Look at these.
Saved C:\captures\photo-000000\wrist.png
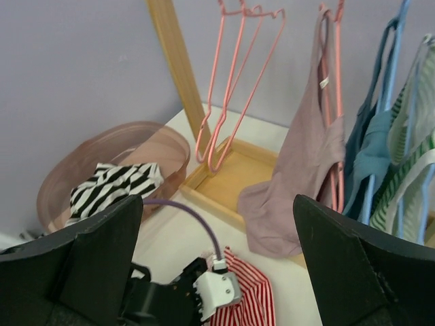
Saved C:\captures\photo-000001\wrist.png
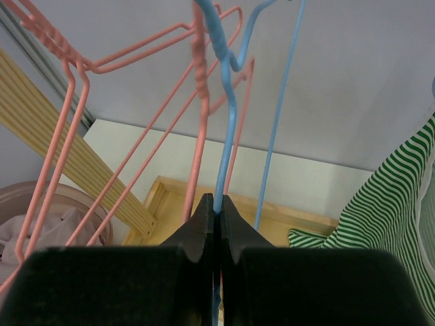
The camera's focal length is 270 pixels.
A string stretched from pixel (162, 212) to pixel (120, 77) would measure 33.8 cm.
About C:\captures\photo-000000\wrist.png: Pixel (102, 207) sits 71.8 cm from the camera.
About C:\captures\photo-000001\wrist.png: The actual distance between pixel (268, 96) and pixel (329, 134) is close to 16.3 cm.
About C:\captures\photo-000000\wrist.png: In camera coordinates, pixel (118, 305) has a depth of 11.7 cm.
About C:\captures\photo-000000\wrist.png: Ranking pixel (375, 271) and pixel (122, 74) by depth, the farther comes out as pixel (122, 74).
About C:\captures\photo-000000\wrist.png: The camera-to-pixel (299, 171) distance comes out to 57.8 cm.
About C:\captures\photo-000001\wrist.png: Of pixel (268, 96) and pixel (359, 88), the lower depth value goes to pixel (359, 88).
